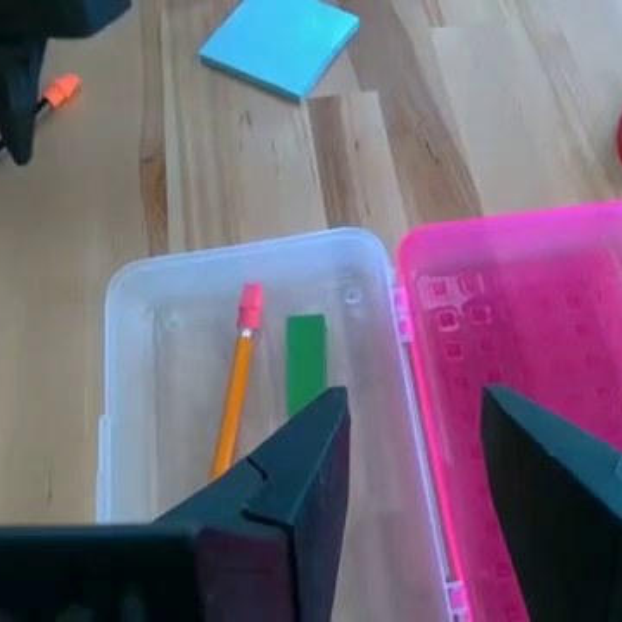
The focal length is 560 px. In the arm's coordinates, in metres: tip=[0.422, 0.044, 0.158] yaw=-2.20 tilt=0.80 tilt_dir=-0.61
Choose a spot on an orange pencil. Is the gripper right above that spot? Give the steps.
Orange pencil: at (253, 291)
Where the gripper would land: (396, 503)
Offset right in the image ~ -0.072 m
Offset up in the image ~ 0.101 m
Image right, in the arm's axes = (cos(yaw), sin(yaw)) = (cos(-2.20), sin(-2.20)) = (-0.589, -0.808)
Image up, in the arm's axes = (-sin(yaw), cos(yaw)) = (0.808, -0.589)
Move = offset right * image right + offset up * image up = -0.072 * (-0.589, -0.808) + 0.101 * (0.808, -0.589) = (0.124, -0.001) m
New position = tip + move = (0.422, 0.044) + (0.124, -0.001) = (0.546, 0.043) m
Length of the move = sqrt(0.124**2 + (-0.001)**2) = 0.124 m
Lined up (within 0.02 m)? 0.124 >= 0.02, so no
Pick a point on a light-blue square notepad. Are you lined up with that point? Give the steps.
Light-blue square notepad: at (277, 44)
Where the gripper would land: (396, 503)
Offset right in the image ~ -0.073 m
Offset up in the image ~ 0.279 m
Image right, in the arm's axes = (cos(yaw), sin(yaw)) = (cos(-2.20), sin(-2.20)) = (-0.589, -0.808)
Image up, in the arm's axes = (-sin(yaw), cos(yaw)) = (0.808, -0.589)
Move = offset right * image right + offset up * image up = -0.073 * (-0.589, -0.808) + 0.279 * (0.808, -0.589) = (0.268, -0.105) m
New position = tip + move = (0.422, 0.044) + (0.268, -0.105) = (0.690, -0.061) m
Length of the move = sqrt(0.268**2 + (-0.105)**2) = 0.288 m
Lined up (within 0.02 m)? 0.288 >= 0.02, so no
